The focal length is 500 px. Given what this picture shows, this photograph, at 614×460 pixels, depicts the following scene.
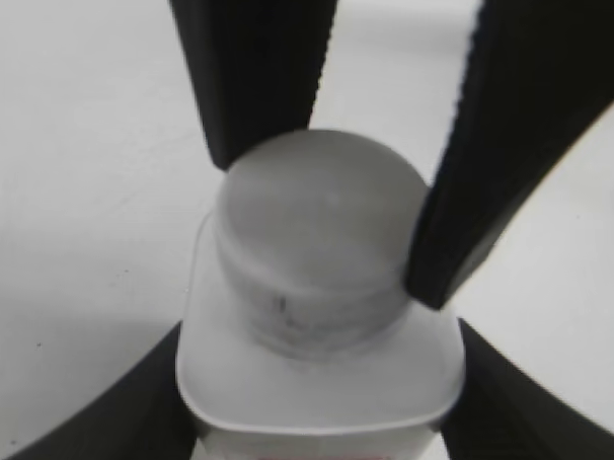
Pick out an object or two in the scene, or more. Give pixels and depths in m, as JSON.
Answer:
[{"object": "cap", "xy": [317, 220], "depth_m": 0.084}]

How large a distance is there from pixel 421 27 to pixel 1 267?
0.253 m

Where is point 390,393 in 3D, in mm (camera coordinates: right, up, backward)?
(15, -29, -91)

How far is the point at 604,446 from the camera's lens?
71mm

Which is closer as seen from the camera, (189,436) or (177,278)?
(189,436)

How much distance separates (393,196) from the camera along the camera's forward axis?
0.287 ft

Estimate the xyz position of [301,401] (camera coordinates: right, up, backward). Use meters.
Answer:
(-0.001, -0.030, -0.088)

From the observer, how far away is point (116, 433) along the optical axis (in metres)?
0.077

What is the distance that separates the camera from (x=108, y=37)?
10.96 inches

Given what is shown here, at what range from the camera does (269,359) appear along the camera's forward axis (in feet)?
0.298

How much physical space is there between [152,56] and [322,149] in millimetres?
214

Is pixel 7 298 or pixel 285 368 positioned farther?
pixel 7 298

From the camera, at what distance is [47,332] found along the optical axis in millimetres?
180

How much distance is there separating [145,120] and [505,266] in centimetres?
17.8

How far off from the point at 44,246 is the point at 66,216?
16 millimetres

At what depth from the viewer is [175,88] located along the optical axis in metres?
0.256

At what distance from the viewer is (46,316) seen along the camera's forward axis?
0.602ft

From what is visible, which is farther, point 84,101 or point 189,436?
point 84,101
